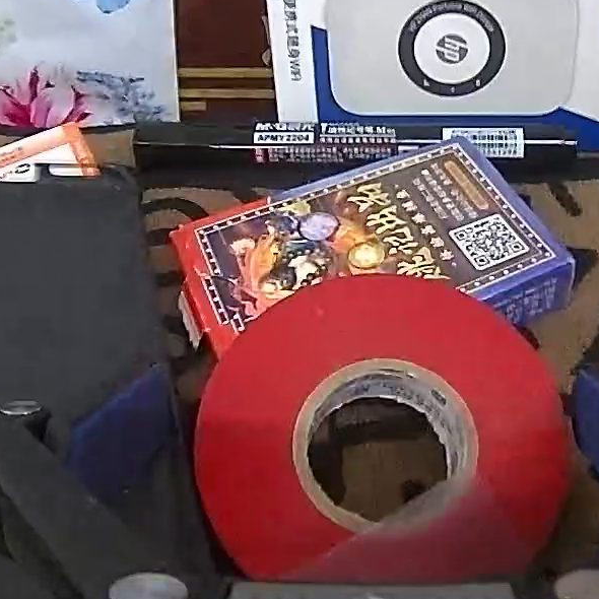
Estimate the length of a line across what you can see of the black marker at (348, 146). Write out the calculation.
True size ≈ 14.3 cm
Edge pixels: (133, 144), (575, 150)
Size in the image = √((575 - 133)² + (150 - 144)²) = 442 px
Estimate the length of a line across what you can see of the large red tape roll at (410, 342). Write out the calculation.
True size ≈ 7.1 cm
Edge pixels: (197, 428), (567, 428)
Size in the image = 567 - 197 = 370 px
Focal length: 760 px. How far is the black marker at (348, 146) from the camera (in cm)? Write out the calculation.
Depth = focal length × true size / size in the image = 760 × 14.3 / 442 = 24.6 cm
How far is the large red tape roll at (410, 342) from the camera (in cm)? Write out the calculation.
Depth = focal length × true size / size in the image = 760 × 7.1 / 370 = 14.6 cm
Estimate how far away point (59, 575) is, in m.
0.063
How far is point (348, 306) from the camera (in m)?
0.151
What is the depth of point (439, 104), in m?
0.239
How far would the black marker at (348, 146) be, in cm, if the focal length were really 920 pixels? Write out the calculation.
Depth = focal length × true size / size in the image = 920 × 14.3 / 442 = 29.8 cm
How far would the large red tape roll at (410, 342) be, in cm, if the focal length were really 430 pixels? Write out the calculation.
Depth = focal length × true size / size in the image = 430 × 7.1 / 370 = 8.3 cm
